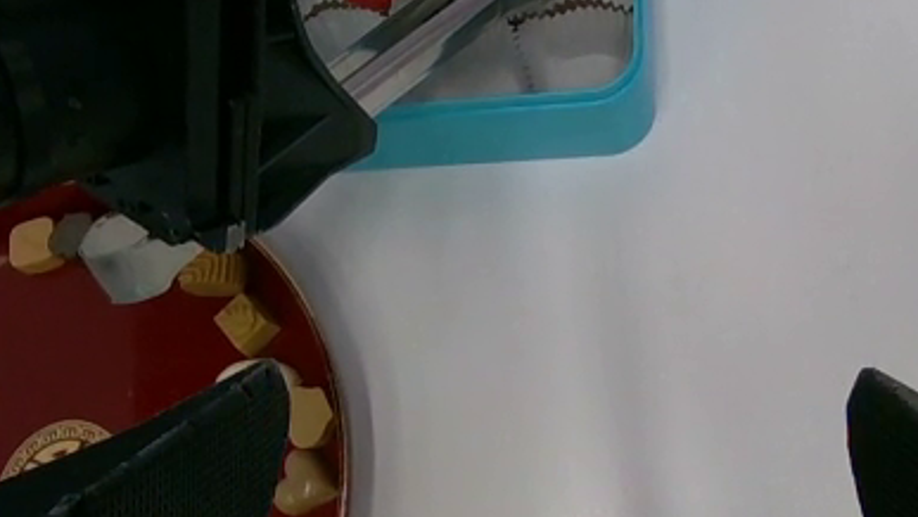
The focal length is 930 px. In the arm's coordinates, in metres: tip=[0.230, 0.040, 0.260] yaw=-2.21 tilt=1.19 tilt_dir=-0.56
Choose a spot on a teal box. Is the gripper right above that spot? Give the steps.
Teal box: pixel (553, 124)
Spot straight below the gripper: (687, 500)
Error right in the picture ≈ -0.050 m
Error up in the picture ≈ 0.156 m
Picture right, in the arm's axes = (cos(yaw), sin(yaw)) = (cos(-2.21), sin(-2.21)) = (-0.597, -0.803)
Picture up, in the arm's axes = (-sin(yaw), cos(yaw)) = (0.803, -0.597)
Move = error right × picture right + error up × picture up = -0.050 × (-0.597, -0.803) + 0.156 × (0.803, -0.597) = (0.155, -0.053) m
New position = tip + move = (0.230, 0.040) + (0.155, -0.053) = (0.385, -0.013) m
Length of the move = √(0.155² + (-0.053)²) = 0.164 m
Lined up (within 0.02 m)? 0.164 ≥ 0.02, so no
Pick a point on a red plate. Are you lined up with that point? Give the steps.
Red plate: pixel (67, 366)
Spot straight below the gripper: (687, 500)
Error right in the picture ≈ -0.299 m
Error up in the picture ≈ 0.065 m
Picture right, in the arm's axes = (cos(yaw), sin(yaw)) = (cos(-2.21), sin(-2.21)) = (-0.597, -0.803)
Picture up, in the arm's axes = (-sin(yaw), cos(yaw)) = (0.803, -0.597)
Move = error right × picture right + error up × picture up = -0.299 × (-0.597, -0.803) + 0.065 × (0.803, -0.597) = (0.231, 0.201) m
New position = tip + move = (0.230, 0.040) + (0.231, 0.201) = (0.461, 0.241) m
Length of the move = √(0.231² + 0.201²) = 0.306 m
Lined up (within 0.02 m)? 0.306 ≥ 0.02, so no
